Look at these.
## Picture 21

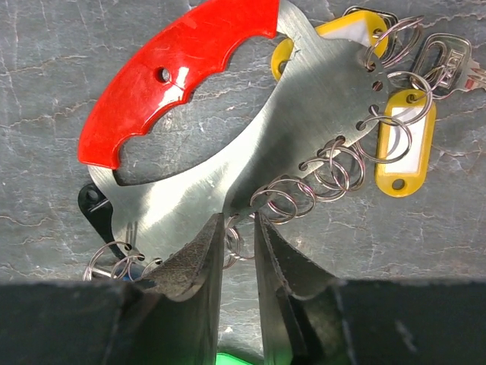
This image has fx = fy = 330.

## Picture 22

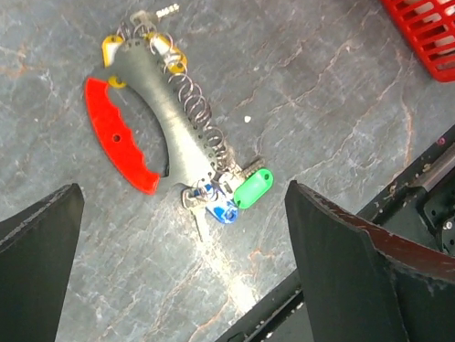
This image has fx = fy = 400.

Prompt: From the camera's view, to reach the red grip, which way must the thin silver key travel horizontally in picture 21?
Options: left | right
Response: left

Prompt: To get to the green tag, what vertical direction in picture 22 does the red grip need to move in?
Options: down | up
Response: down

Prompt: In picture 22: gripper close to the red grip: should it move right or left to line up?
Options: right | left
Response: left

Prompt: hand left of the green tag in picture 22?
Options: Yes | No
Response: Yes

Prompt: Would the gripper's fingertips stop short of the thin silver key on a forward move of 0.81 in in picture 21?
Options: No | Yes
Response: Yes

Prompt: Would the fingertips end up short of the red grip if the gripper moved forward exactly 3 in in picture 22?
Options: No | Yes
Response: Yes

